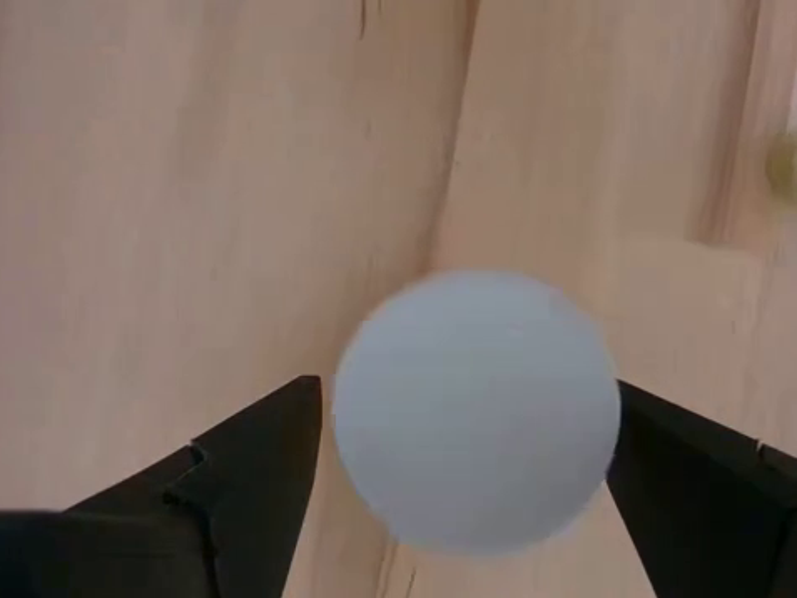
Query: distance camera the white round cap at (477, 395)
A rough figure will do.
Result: Depth: 9 cm.
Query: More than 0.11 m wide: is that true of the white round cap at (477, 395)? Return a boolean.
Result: False
